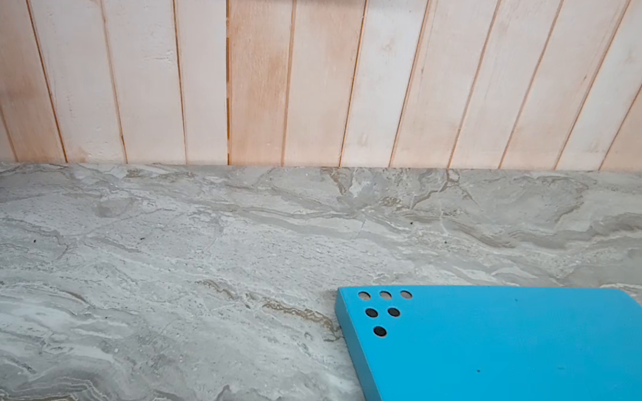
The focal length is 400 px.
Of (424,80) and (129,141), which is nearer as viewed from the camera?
(129,141)

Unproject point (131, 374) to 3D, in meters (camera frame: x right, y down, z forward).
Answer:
(-0.111, 0.095, 0.211)

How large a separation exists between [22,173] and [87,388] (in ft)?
0.887

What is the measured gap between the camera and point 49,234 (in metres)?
0.302

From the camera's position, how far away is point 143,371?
21.3 cm

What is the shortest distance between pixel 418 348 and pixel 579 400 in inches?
3.49

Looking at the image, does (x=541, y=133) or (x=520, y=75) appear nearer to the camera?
(x=520, y=75)

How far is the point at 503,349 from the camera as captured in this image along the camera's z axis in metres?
0.250

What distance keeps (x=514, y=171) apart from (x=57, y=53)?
0.516 meters

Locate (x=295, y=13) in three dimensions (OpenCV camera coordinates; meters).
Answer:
(-0.030, -0.173, 0.429)

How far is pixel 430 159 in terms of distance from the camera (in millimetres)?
534

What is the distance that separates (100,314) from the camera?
0.242 m

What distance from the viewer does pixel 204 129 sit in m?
0.456

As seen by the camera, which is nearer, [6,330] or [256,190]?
[6,330]

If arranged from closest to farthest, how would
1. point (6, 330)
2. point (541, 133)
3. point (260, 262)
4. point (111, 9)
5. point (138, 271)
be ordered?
point (6, 330) < point (138, 271) < point (260, 262) < point (111, 9) < point (541, 133)

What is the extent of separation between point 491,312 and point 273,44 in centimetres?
31.9

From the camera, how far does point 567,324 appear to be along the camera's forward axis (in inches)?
11.12

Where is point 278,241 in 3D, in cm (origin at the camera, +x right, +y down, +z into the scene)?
(-3.8, 3.4, 33.6)

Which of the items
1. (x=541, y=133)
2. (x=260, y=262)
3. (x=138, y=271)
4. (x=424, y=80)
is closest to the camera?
(x=138, y=271)

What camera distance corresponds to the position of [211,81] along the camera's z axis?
1.432ft

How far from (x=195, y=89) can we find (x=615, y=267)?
0.426 m

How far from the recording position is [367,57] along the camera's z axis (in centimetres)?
46.3

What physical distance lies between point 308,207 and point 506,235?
0.183m
